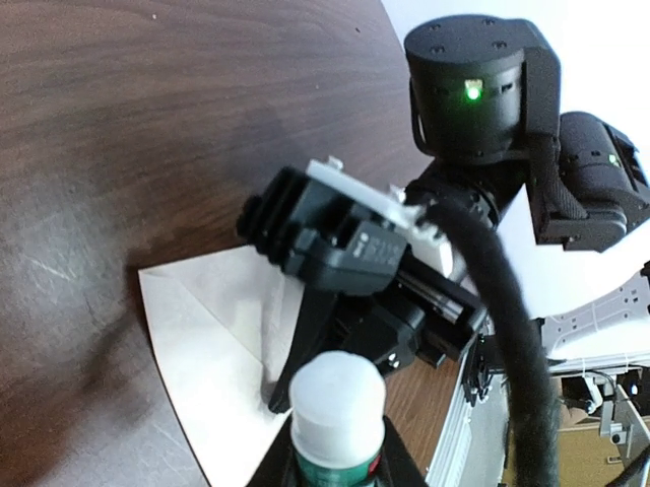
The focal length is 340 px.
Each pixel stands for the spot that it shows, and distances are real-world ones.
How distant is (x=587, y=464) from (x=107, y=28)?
10.369 feet

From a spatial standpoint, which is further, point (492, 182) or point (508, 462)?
point (508, 462)

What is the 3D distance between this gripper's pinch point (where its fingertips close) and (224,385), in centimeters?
7.5

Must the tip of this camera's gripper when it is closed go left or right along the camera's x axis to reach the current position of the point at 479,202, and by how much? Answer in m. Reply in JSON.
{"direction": "right", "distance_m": 0.074}

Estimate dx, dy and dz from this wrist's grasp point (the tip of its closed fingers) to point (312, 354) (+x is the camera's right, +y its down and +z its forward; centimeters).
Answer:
(-1.1, -0.5, 6.6)

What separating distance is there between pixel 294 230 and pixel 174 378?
0.094 metres

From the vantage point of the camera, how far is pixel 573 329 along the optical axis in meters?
0.380

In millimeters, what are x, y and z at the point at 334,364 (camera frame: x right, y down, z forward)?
(0, 21, 62)

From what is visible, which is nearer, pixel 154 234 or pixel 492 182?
pixel 154 234

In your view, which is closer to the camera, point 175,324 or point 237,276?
point 175,324

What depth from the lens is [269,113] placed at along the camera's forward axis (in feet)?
0.676

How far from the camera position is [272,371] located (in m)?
0.173

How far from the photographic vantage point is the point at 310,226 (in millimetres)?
82

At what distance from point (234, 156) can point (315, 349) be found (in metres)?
0.110

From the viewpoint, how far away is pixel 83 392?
9.4 cm

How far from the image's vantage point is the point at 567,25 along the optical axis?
1.349 ft

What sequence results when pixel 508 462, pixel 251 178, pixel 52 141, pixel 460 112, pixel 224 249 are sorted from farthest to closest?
pixel 508 462 → pixel 251 178 → pixel 224 249 → pixel 460 112 → pixel 52 141

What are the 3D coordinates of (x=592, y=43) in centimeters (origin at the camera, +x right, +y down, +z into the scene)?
(45.5, -37.0, 40.2)

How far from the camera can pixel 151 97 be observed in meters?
0.136

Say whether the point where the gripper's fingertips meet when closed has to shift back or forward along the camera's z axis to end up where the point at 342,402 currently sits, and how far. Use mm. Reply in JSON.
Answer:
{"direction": "back", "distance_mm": 38}

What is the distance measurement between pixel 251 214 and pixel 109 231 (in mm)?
71

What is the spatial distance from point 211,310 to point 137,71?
4.78 inches

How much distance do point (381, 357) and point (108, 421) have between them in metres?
0.114

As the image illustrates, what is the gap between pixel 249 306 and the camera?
16.9cm

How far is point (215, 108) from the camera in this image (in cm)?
16.9

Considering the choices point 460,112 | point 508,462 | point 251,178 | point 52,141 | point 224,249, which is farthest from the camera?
point 508,462

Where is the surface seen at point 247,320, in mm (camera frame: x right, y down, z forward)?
(-44, 33, 166)
